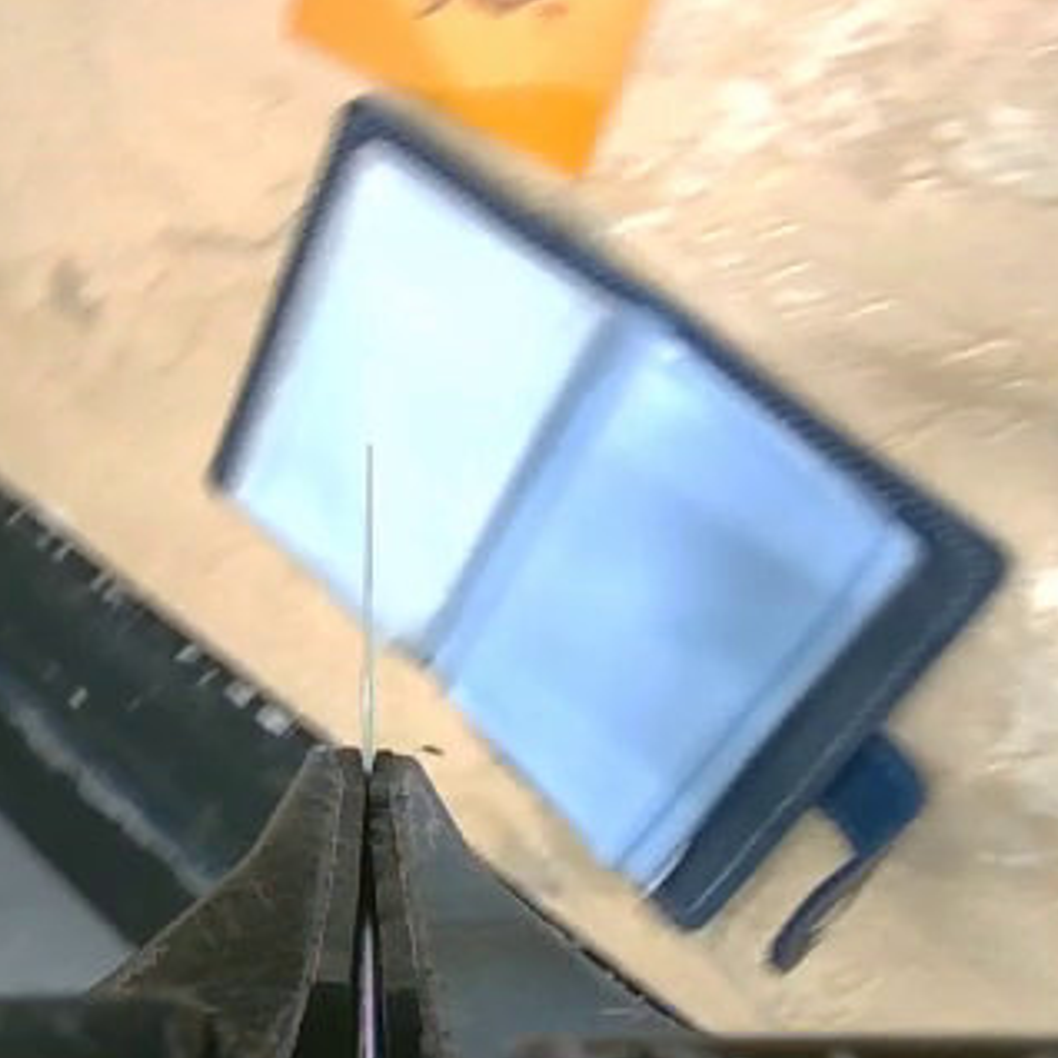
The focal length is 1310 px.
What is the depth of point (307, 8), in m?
0.282
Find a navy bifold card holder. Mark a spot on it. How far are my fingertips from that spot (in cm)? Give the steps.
Where the fingertips would meet: pixel (369, 783), depth ≈ 14.9 cm
Navy bifold card holder: pixel (677, 597), depth ≈ 24.5 cm
Ahead = object depth − fingertip depth = 24.5 − 14.9 = 9.6 cm
Right of the fingertips ≈ 5.7 cm
Down from the fingertips ≈ -2.3 cm
Distance = √(ahead² + right² + down²) = √(9.6² + 5.7² + (-2.3)²) = 11.4 cm
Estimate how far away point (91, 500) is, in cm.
37.6
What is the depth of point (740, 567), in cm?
23.5
